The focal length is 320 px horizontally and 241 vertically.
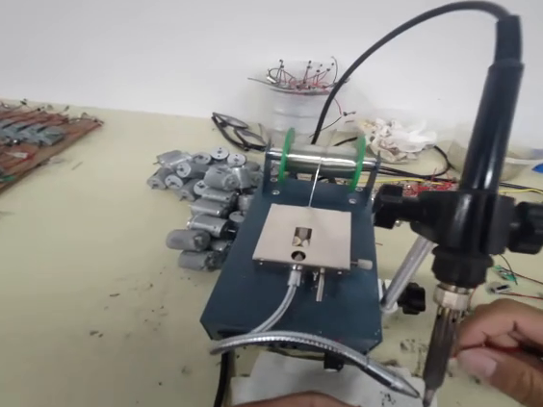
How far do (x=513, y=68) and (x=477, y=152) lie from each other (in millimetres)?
49

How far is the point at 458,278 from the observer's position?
0.392 ft

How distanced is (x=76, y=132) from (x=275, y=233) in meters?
0.431

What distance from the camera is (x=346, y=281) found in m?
0.219

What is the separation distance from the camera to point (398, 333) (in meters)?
0.261

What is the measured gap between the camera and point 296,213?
244mm

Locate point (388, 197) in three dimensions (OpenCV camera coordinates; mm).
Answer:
(58, -4, 151)

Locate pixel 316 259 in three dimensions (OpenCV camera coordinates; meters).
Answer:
(0.030, 0.048, 0.210)

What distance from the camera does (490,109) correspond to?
11.4 centimetres

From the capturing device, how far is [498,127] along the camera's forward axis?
114 mm

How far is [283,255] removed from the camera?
0.214 metres

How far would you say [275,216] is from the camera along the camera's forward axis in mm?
240

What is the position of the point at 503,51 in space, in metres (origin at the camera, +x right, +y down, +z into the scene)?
(0.096, -0.084, 0.114)

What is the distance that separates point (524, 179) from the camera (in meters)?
0.423

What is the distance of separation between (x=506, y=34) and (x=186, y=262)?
0.297 m
